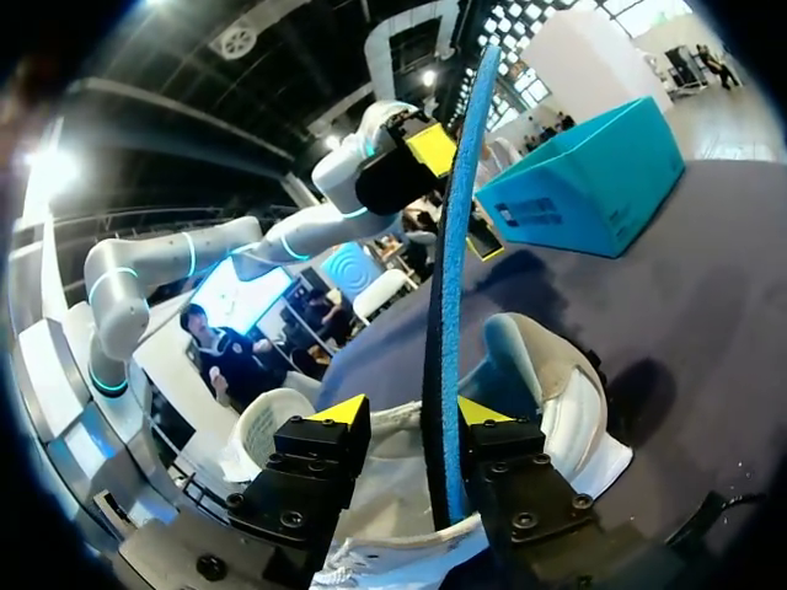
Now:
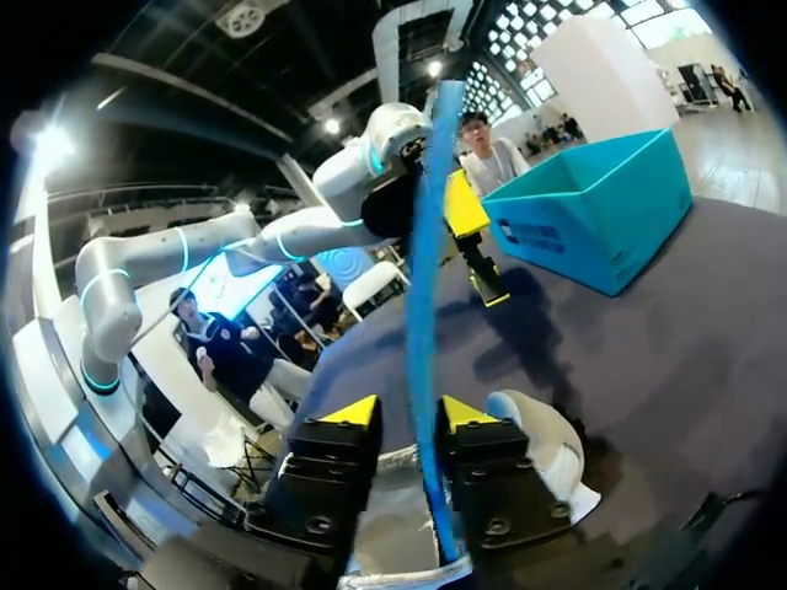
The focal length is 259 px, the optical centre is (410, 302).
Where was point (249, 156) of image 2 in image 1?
[252, 176]
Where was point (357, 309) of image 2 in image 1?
[367, 317]
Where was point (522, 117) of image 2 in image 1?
[518, 120]
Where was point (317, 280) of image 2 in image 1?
[328, 295]
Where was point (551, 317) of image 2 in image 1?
[556, 286]
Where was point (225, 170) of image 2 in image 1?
[230, 191]
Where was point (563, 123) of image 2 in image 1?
[560, 122]
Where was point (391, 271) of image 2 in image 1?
[400, 278]
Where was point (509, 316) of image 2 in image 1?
[514, 293]
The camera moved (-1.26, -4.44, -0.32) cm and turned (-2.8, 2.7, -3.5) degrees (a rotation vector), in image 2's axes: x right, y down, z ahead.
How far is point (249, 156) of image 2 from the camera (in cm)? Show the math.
In image 1: (252, 176)
Lens distortion: too large to triangulate
Depth ≈ 421.2 cm
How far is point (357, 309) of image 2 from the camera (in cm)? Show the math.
In image 1: (367, 317)
Lens distortion: small
Without the rotation = (367, 317) rotated by (2.8, -2.7, 3.5) degrees = (354, 301)
Parallax in y = 301 - 309 = -8 px, too small to triangulate
Depth ≈ 181.1 cm
